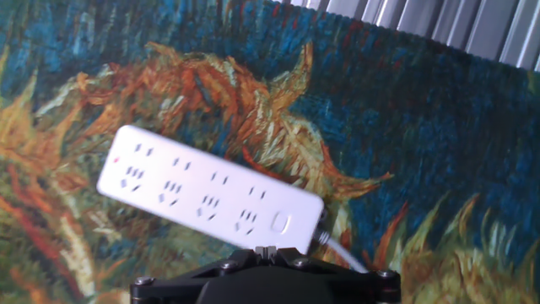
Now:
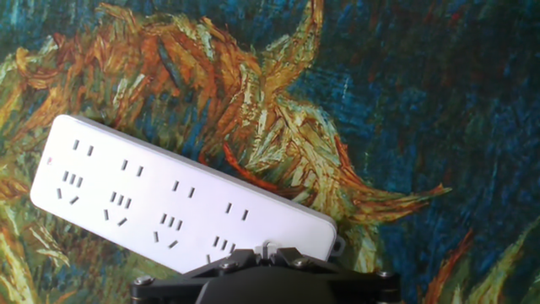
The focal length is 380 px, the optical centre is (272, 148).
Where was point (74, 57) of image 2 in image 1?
[127, 82]
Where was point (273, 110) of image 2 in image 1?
[278, 122]
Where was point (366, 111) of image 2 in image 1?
[340, 124]
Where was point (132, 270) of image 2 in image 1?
[172, 240]
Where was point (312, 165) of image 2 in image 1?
[305, 160]
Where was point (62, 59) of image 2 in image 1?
[116, 82]
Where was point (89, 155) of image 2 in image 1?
[147, 155]
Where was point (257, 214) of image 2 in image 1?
[271, 194]
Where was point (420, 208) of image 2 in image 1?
[375, 188]
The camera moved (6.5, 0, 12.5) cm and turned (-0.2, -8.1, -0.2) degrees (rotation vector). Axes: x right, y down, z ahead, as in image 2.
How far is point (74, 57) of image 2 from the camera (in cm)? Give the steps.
Same point in image 1: (127, 82)
Lens distortion: small
With the camera's turn undone = (127, 82) rotated by (0.2, 8.1, 0.2) degrees = (186, 83)
Disparity in x = 186 − 74 = 112 px
Pixels from centre = 186 − 272 = -86 px
Depth = (focal length × move right − pixels from centre × move ahead) ÷ disparity = (380 × 6.5 − (-86) × 12.5) ÷ 112 = (2470 − (-1075)) ÷ 112 = 3545 ÷ 112 = 31.7 cm
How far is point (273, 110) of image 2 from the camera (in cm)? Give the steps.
Same point in image 1: (278, 122)
Lens distortion: small
With the camera's turn undone = (278, 122) rotated by (0.2, 8.1, 0.2) degrees = (332, 120)
Disparity in x = 332 − 273 = 59 px
Pixels from centre = 332 − 272 = 60 px
Depth = (focal length × move right − pixels from centre × move ahead) ÷ disparity = (380 × 6.5 − 60 × 12.5) ÷ 59 = (2470 − 750) ÷ 59 = 1720 ÷ 59 = 29.2 cm
